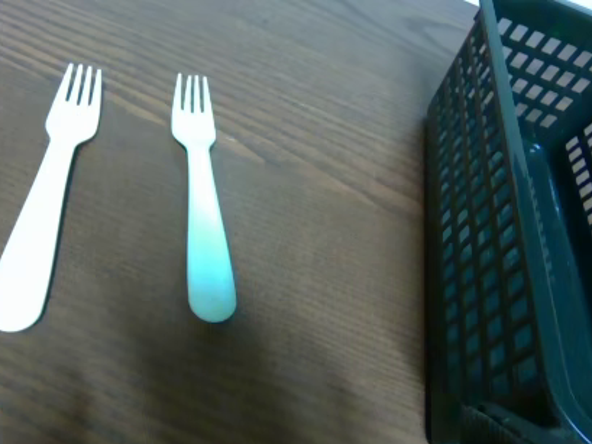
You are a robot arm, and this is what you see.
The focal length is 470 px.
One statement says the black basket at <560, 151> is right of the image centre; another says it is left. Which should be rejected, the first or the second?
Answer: the second
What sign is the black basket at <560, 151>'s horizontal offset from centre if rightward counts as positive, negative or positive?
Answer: positive
